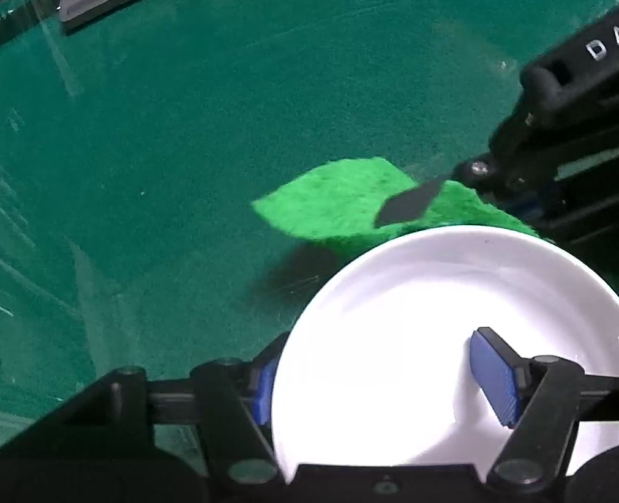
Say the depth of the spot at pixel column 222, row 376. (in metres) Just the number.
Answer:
0.10
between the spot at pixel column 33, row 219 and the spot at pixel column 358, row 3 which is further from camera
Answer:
spot at pixel column 358, row 3
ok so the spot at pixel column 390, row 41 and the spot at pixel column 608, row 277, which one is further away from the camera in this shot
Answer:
spot at pixel column 390, row 41
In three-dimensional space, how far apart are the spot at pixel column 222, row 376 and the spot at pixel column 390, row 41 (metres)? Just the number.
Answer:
0.22
